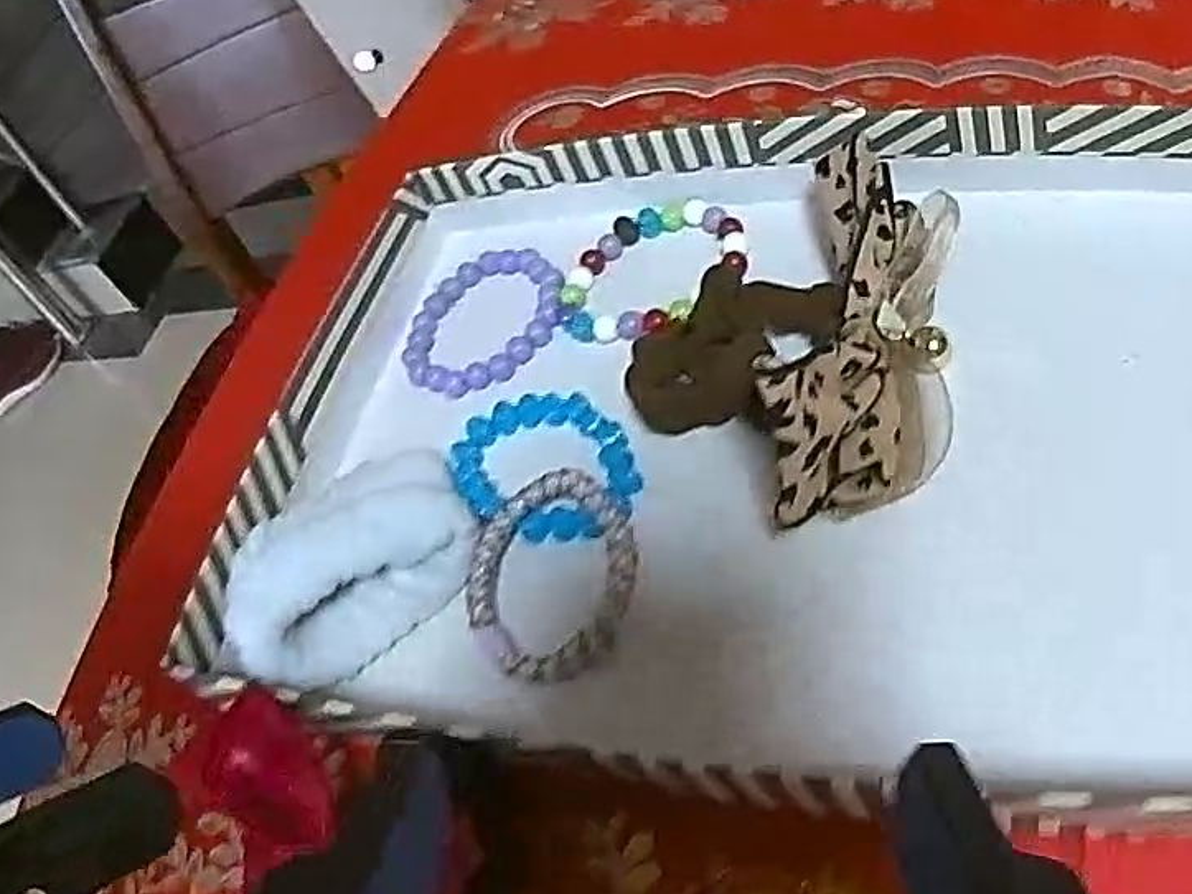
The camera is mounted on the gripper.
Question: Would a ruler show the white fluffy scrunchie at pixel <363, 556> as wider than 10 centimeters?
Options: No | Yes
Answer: No

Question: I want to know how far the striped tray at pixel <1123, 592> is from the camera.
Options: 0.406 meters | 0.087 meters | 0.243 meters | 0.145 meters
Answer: 0.243 meters

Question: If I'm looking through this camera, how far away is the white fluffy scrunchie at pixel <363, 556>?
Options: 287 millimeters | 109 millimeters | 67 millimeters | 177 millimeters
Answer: 287 millimeters

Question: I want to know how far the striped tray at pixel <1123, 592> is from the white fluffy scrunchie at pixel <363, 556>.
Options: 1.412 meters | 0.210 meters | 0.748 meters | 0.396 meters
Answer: 0.210 meters

